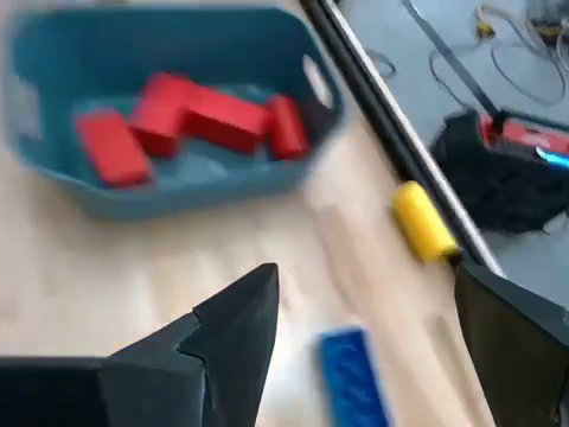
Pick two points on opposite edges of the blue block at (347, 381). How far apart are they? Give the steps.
Actual span ≈ 3.0 cm
Edge pixels: (328, 386), (375, 376)
Span in pixels = √((375 - 328)² + (386 - 376)²) = 48 px
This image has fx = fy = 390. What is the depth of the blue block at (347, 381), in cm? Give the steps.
Depth = focal length · actual span / span in pixels = 390 · 3.0 / 48 = 24.4 cm
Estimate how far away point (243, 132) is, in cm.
30.7
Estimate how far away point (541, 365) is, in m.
0.07
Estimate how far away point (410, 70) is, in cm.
185.3
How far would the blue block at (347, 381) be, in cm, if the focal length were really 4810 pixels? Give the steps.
Depth = focal length · actual span / span in pixels = 4810 · 3.0 / 48 = 300.6 cm
